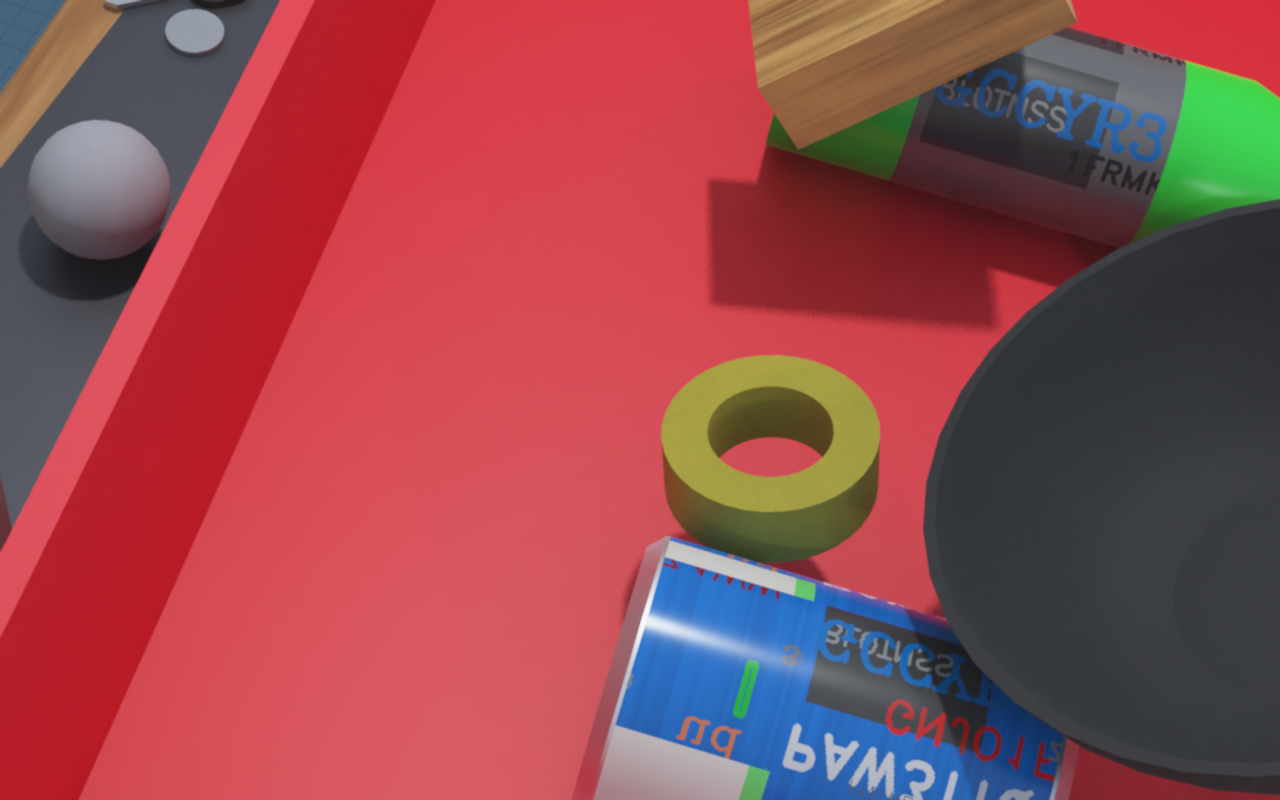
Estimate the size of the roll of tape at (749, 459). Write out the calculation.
Physical size ≈ 5.4 cm
Edge pixels: (663, 459), (878, 459)
Size in the image = 878 - 663 = 215 px
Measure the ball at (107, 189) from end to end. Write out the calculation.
Physical size ≈ 3.9 cm
Edge pixels: (27, 189), (170, 189)
Size in the image = 170 - 27 = 143 px
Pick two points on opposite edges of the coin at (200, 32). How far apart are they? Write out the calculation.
Physical size ≈ 1.8 cm
Edge pixels: (165, 32), (224, 32)
Size in the image = 224 - 165 = 59 px
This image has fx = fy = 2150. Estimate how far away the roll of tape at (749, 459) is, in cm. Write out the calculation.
Distance = focal length · physical size / size in the image = 2150 · 5.4 / 215 = 54.0 cm
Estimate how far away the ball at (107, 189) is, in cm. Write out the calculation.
Distance = focal length · physical size / size in the image = 2150 · 3.9 / 143 = 58.6 cm
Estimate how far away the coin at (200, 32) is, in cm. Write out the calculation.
Distance = focal length · physical size / size in the image = 2150 · 1.8 / 59 = 65.6 cm
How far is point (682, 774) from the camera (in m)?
0.495
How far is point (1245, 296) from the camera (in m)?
0.544
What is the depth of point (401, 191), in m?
0.652
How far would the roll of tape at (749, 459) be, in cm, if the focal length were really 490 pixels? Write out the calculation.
Distance = focal length · physical size / size in the image = 490 · 5.4 / 215 = 12.3 cm
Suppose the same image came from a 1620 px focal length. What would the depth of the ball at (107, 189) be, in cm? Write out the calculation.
Distance = focal length · physical size / size in the image = 1620 · 3.9 / 143 = 44.2 cm
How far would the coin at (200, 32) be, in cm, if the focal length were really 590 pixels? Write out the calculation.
Distance = focal length · physical size / size in the image = 590 · 1.8 / 59 = 18.0 cm
